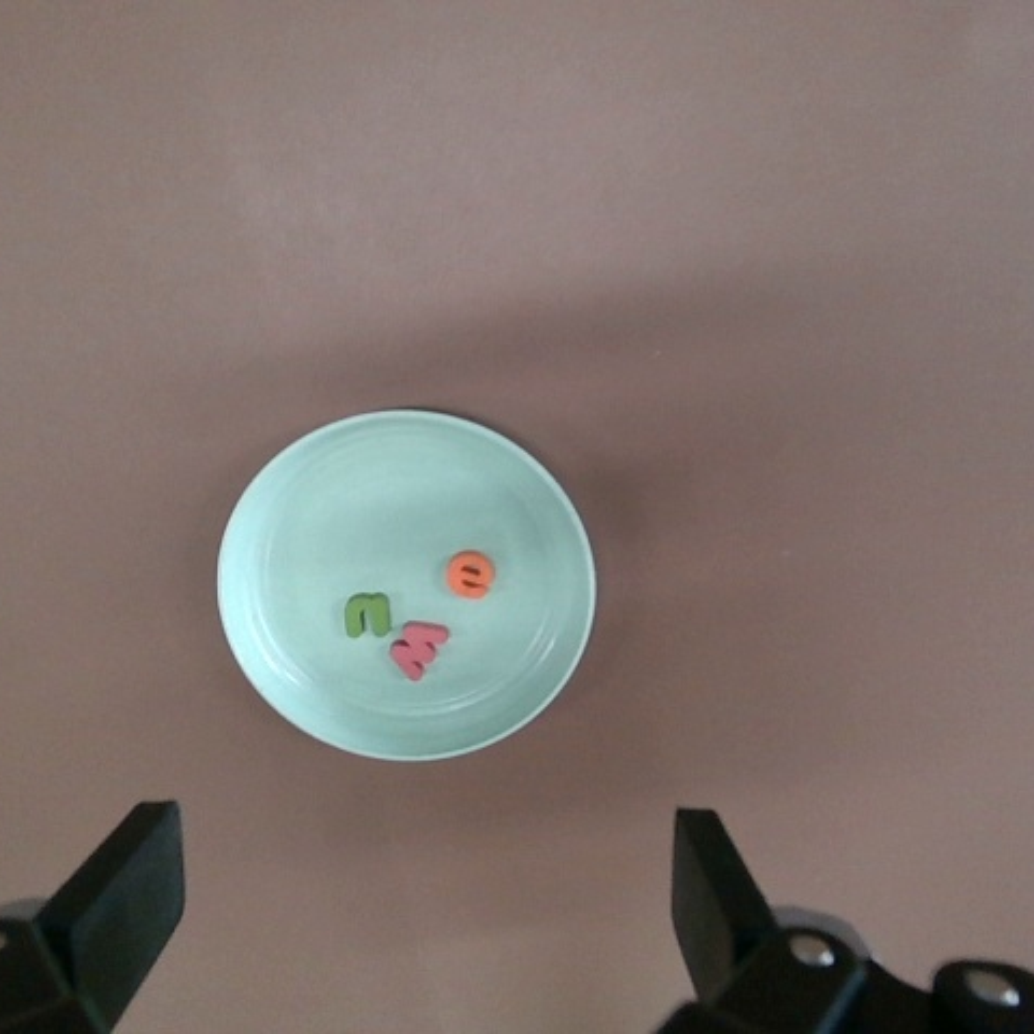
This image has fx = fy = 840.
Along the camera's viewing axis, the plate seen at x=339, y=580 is 46.1 centimetres out.
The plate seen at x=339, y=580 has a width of 19.8 centimetres.
